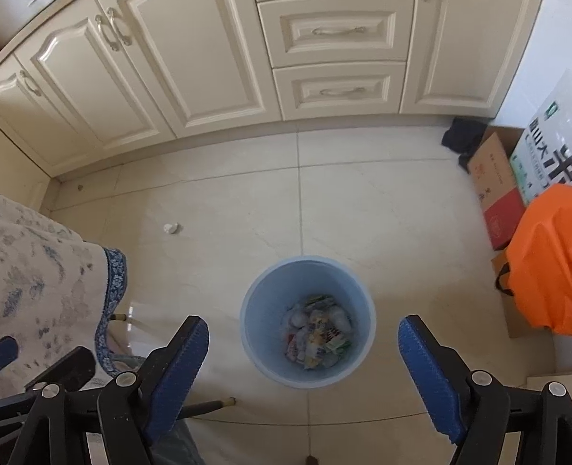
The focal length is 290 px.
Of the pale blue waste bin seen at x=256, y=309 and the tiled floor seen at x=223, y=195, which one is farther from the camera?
the tiled floor

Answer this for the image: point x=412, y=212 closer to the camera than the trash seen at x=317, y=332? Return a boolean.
false

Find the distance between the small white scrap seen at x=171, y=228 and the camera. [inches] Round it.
36 inches

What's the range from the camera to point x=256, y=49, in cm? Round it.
69 centimeters

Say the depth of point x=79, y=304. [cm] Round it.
27 centimeters

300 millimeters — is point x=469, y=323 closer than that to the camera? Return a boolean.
false

